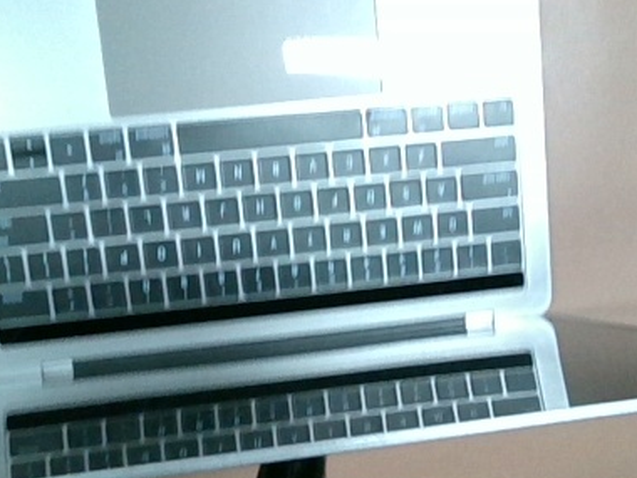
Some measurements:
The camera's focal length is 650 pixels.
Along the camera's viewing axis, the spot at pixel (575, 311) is 35.9 cm out.
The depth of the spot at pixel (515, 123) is 33.8 cm.
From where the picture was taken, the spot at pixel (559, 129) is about 34.6 cm away.
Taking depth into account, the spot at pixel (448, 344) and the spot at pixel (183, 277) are 14.3 cm apart.
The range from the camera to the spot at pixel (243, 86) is 32.2 cm.
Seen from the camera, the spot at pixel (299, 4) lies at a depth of 32.0 cm.
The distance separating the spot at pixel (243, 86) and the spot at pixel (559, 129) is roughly 16.9 cm.
